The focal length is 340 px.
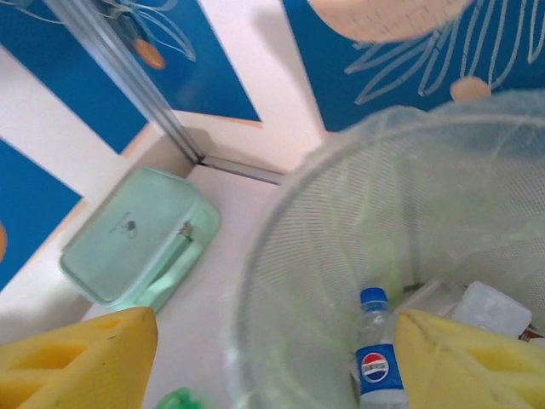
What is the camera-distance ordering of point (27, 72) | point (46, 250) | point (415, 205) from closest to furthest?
point (415, 205), point (27, 72), point (46, 250)

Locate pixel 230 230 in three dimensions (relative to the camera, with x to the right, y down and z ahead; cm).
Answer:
(-7.6, 4.9, 63.1)

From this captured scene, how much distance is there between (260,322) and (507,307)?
0.815ft

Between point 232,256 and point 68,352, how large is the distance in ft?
1.731

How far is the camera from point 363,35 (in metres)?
0.338

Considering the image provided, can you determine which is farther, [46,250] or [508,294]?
[46,250]

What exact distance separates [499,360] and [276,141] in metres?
0.547

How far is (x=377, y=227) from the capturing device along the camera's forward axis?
1.057ft

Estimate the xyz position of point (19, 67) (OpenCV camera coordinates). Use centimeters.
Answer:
(-39.1, -21.2, 51.5)

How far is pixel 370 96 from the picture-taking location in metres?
0.401

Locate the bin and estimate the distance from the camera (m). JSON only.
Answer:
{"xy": [281, 256], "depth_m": 0.248}

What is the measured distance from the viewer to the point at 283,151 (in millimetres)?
614

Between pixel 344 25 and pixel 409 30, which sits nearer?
pixel 409 30

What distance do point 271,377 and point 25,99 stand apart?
1.914ft

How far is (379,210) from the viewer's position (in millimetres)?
304

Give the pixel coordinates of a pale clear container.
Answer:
(493, 309)

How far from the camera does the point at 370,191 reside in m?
0.281

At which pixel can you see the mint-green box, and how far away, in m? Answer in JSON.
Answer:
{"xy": [137, 234], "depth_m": 0.588}

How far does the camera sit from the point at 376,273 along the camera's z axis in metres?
0.382

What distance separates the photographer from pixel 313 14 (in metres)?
0.347
